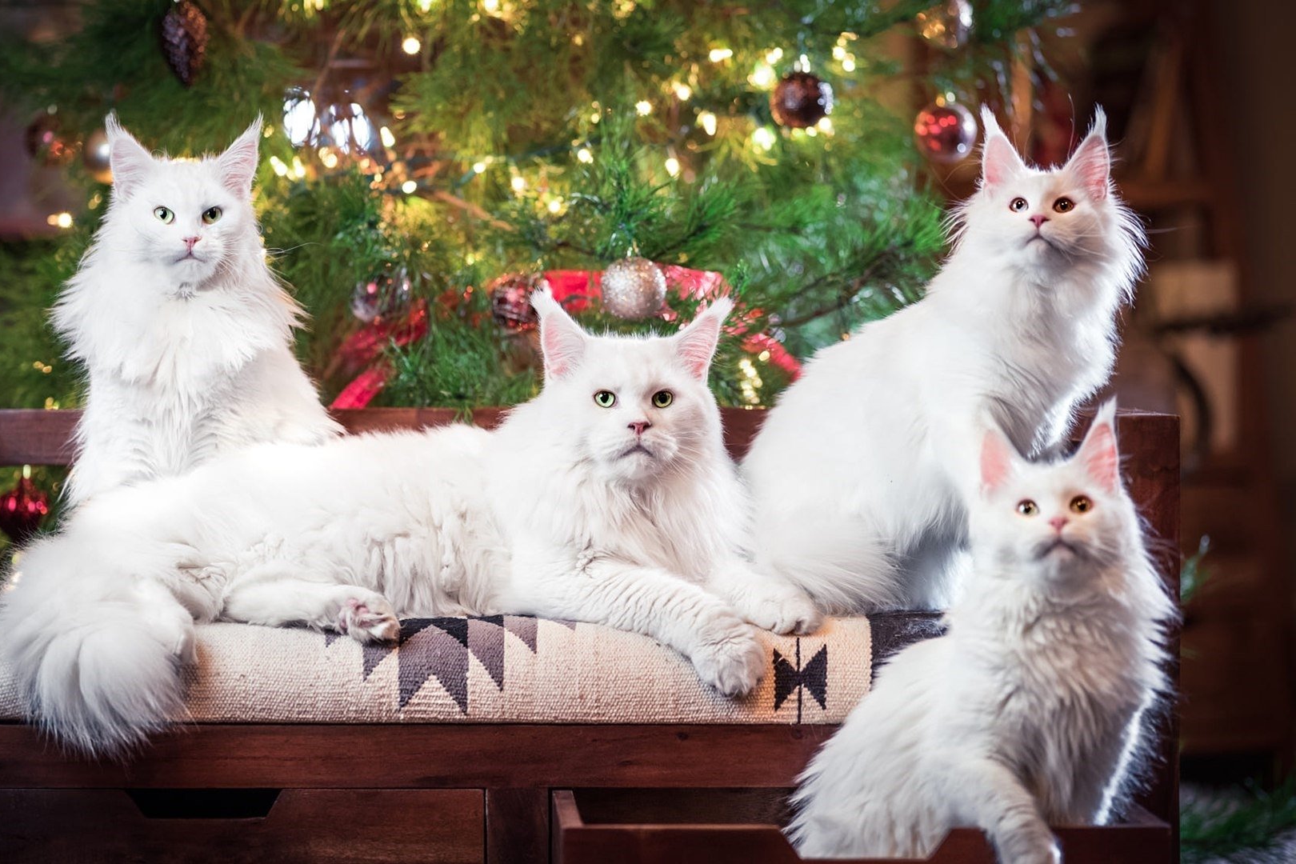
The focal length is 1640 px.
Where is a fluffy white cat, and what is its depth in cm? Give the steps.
Location: (418, 538)
Edge pixels: (0, 618), (738, 477)
Span in pixels = √((738 − 0)² + (618 − 477)²) = 751 px
Real span ≈ 64.6 cm
Depth = focal length × real span / span in pixels = 1640 × 64.6 / 751 = 141.1 cm
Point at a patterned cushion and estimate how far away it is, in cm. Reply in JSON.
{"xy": [467, 675], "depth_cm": 134.0}
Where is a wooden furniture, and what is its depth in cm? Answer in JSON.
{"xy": [307, 760], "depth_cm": 134.8}
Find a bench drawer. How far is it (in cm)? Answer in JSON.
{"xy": [202, 826], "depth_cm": 134.6}
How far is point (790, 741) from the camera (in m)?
1.346
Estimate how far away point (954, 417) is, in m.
1.292
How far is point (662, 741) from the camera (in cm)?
134.5
